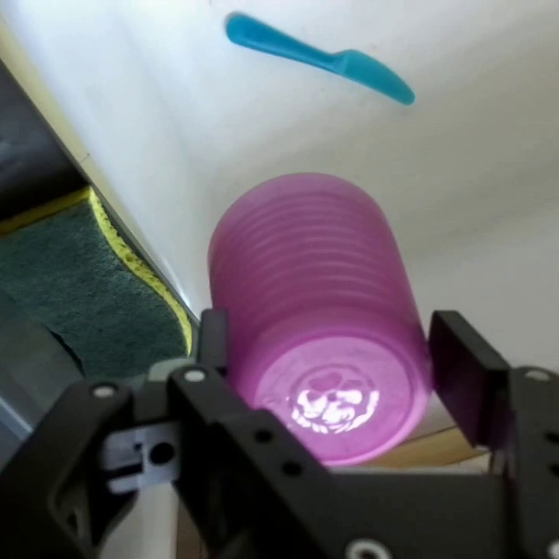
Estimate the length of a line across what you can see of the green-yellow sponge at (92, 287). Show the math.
Actual span ≈ 6.8 cm
Endpoints: (45, 325), (136, 254)
Span in pixels = √((136 - 45)² + (325 - 254)²) = 115 px
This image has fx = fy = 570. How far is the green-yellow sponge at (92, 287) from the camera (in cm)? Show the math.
Distance = focal length · actual span / span in pixels = 570 · 6.8 / 115 = 33.7 cm
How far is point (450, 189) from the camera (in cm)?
54.2
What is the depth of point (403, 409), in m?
0.153
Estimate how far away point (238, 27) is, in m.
0.463
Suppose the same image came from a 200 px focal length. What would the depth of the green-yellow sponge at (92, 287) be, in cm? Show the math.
Distance = focal length · actual span / span in pixels = 200 · 6.8 / 115 = 11.8 cm
